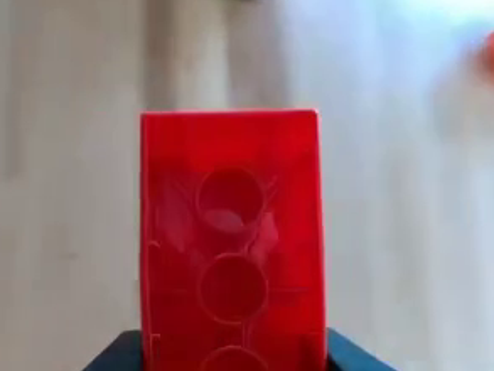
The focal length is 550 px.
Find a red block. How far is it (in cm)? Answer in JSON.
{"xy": [230, 294], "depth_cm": 9.3}
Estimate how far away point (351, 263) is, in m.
0.28
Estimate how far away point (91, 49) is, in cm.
24.0
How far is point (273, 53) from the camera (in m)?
0.29
